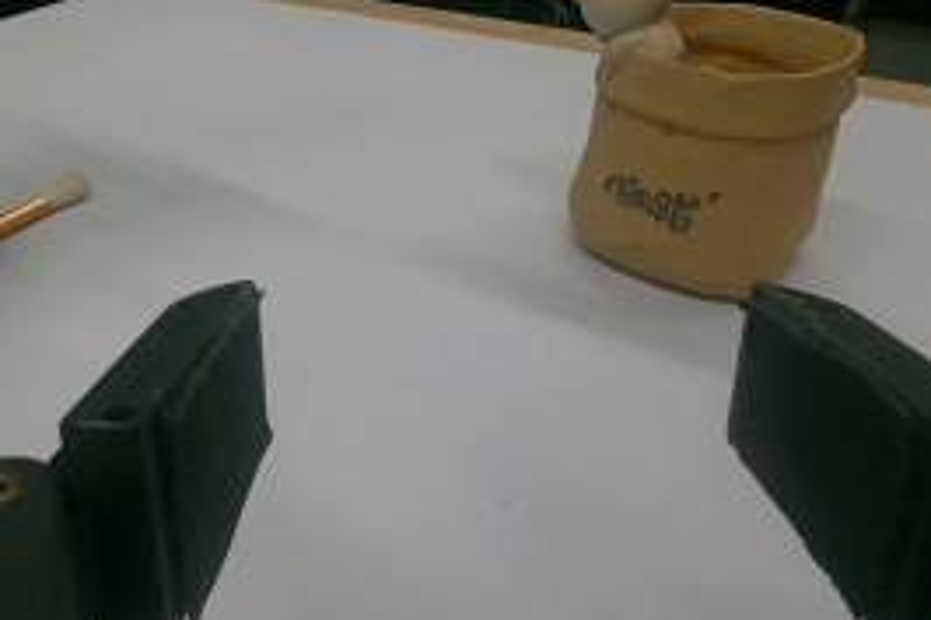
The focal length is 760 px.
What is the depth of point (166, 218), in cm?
31.6
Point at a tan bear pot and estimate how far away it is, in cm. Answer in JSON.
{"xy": [694, 194], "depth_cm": 23.2}
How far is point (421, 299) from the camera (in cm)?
26.3
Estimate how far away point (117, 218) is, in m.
0.319
